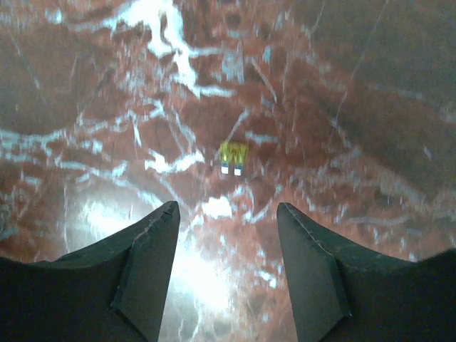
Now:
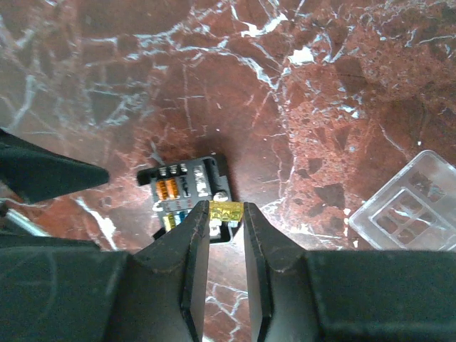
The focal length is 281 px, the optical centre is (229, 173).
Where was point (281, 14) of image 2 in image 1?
[197, 152]
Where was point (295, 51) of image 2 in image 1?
[210, 199]
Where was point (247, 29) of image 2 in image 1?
[153, 159]
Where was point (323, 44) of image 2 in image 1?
[245, 199]
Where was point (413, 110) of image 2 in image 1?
hidden
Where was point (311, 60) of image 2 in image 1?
[229, 214]
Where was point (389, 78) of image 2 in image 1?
hidden
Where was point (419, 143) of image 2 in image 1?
hidden
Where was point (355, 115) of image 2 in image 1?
[272, 284]
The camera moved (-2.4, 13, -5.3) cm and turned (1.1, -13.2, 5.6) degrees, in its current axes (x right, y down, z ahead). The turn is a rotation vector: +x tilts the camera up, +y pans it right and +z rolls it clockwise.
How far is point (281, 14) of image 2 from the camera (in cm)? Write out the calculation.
Match in image 1: (197, 152)
Lens distortion: small
Without the rotation = (197, 152) rotated by (-1.1, 13.2, -5.6) degrees = (260, 157)
Disparity in y = 157 - 14 = 143 px
Pixels from centre = 157 - 173 = -16 px
Depth = (focal length * move down - pixels from centre * move ahead) / disparity = (281 * 13 - (-16) * (-5.3)) / 143 = (3653 - 84.8) / 143 = 3568.2 / 143 = 25.0 cm
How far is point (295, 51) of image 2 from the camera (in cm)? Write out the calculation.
Match in image 1: (210, 199)
Lens distortion: small
Without the rotation = (210, 199) rotated by (-1.1, 13.2, -5.6) degrees = (278, 203)
Disparity in y = 203 - 51 = 152 px
Pixels from centre = 203 - 173 = 30 px
Depth = (focal length * move down - pixels from centre * move ahead) / disparity = (281 * 13 - 30 * (-5.3)) / 152 = (3653 - (-159)) / 152 = 3812 / 152 = 25.1 cm
